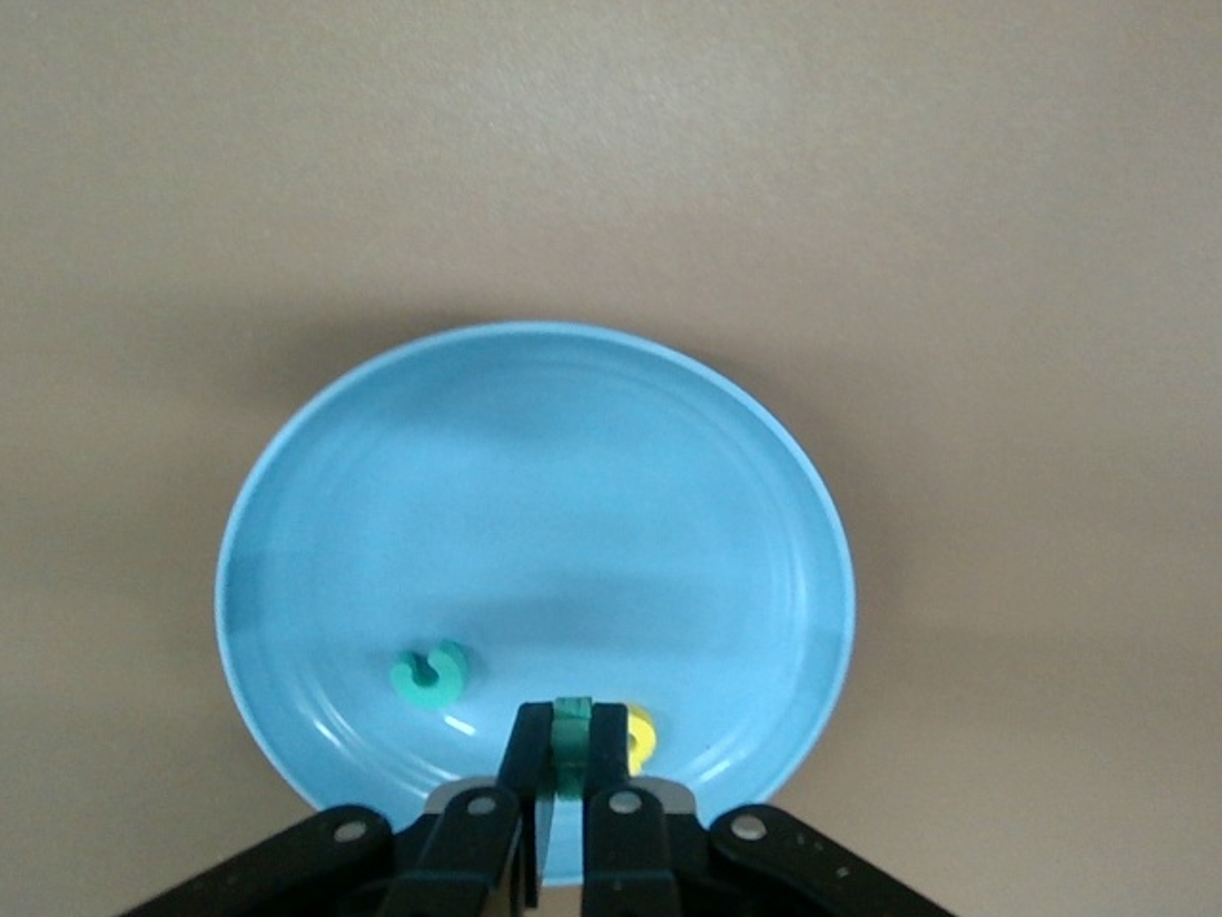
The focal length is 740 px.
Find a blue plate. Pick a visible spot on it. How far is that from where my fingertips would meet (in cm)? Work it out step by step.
Where the fingertips would meet: pixel (570, 746), depth ≈ 16.4 cm
Blue plate: pixel (545, 495), depth ≈ 24.0 cm
Forward = object depth − fingertip depth = 24.0 − 16.4 = 7.6 cm
Right of the fingertips ≈ -1.3 cm
Down from the fingertips ≈ -5.3 cm
Distance = √(forward² + right² + down²) = √(7.6² + (-1.3)² + (-5.3)²) = 9.4 cm
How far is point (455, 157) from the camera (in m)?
0.212
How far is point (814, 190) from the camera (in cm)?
22.1
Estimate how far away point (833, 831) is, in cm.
29.7
